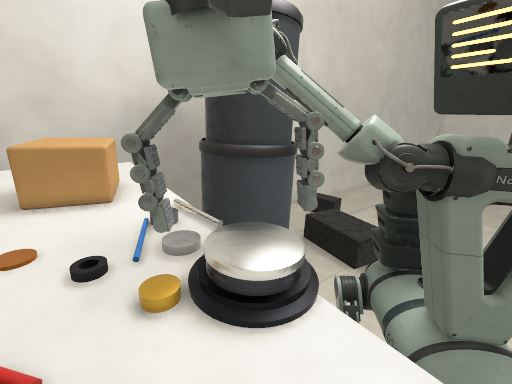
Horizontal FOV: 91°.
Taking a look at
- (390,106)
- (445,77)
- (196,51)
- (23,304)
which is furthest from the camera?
(390,106)

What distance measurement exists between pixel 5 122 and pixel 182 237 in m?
1.688

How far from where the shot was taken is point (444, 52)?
445mm

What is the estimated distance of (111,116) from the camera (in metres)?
1.714

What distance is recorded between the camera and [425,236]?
21.50 inches

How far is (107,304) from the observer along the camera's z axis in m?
0.296

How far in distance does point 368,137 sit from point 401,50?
429.2cm

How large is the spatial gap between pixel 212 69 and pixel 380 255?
31.71 inches

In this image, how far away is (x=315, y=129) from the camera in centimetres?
20.2

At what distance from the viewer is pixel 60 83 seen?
1.513 meters

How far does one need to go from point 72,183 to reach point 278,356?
1.901 ft

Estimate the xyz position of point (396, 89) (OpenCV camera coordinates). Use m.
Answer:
(2.187, -1.596, 3.905)

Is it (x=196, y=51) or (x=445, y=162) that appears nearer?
(x=196, y=51)

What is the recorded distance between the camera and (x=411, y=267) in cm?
77.1

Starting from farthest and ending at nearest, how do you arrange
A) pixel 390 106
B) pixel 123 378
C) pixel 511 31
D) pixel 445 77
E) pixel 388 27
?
1. pixel 390 106
2. pixel 388 27
3. pixel 445 77
4. pixel 511 31
5. pixel 123 378

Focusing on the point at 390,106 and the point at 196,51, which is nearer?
the point at 196,51

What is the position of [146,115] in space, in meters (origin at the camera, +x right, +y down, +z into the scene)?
(-0.805, -0.563, 1.844)

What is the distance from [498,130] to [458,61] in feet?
19.592

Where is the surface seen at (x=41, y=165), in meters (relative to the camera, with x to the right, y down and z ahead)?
(-0.463, -0.057, 0.541)

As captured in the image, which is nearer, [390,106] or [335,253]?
[335,253]

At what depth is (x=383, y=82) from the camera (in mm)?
3635

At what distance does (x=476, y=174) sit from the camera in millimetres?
425

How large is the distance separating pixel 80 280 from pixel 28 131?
5.475 ft
